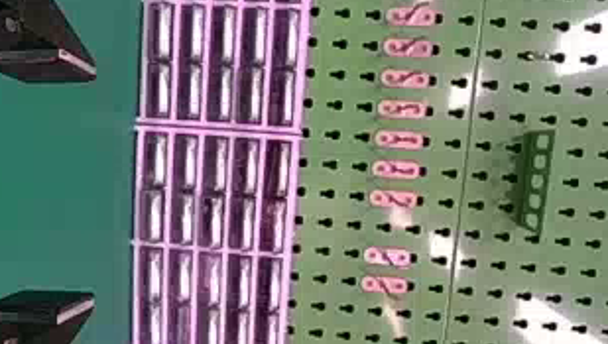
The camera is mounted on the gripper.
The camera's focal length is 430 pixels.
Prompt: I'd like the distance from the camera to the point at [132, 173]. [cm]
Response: 57.1cm.

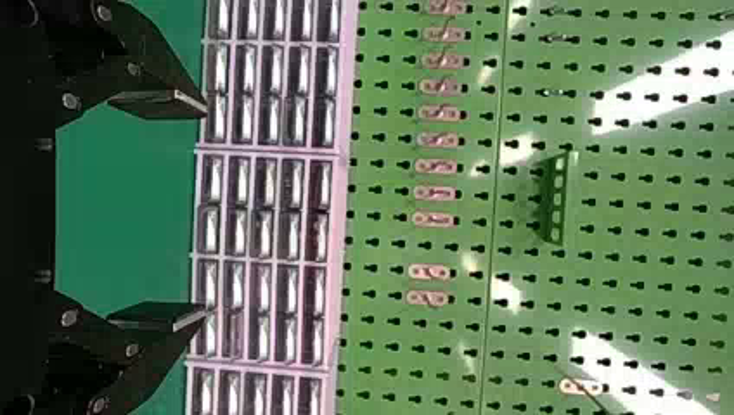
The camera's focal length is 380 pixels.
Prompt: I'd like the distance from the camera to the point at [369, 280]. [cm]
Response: 71.3cm.

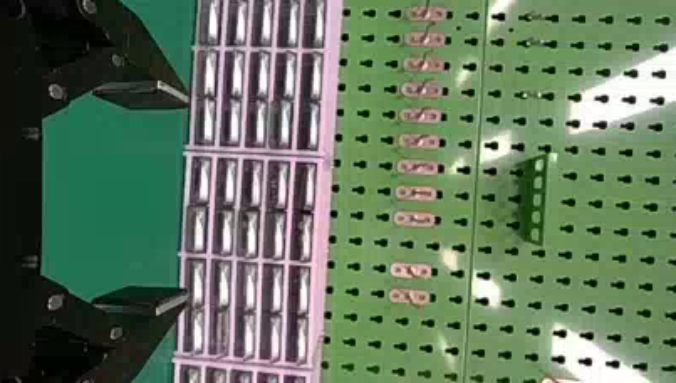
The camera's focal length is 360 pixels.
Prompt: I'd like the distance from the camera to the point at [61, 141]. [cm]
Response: 38.9cm.

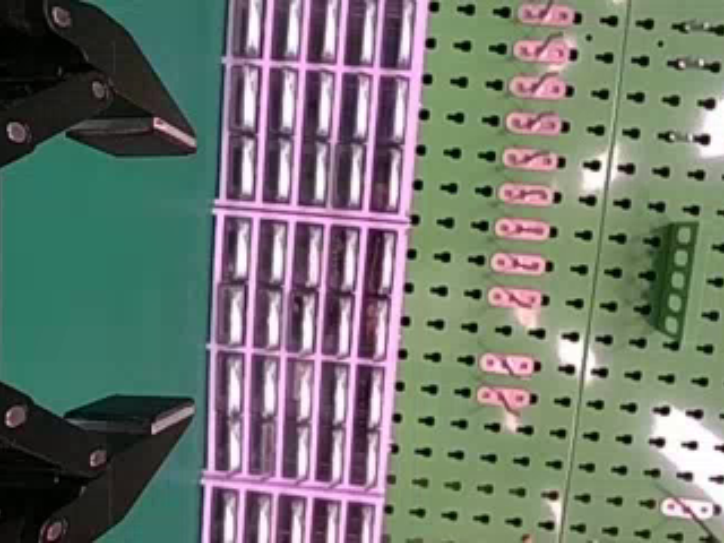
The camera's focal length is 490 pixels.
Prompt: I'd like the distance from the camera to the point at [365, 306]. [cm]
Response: 57.4cm.

